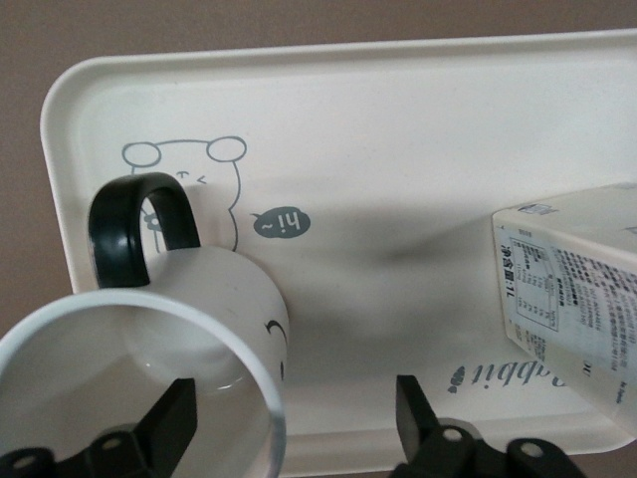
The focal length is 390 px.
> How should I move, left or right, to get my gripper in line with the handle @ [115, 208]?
left
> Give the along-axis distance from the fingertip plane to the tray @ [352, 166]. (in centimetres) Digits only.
3.3
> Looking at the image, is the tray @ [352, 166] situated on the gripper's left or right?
right
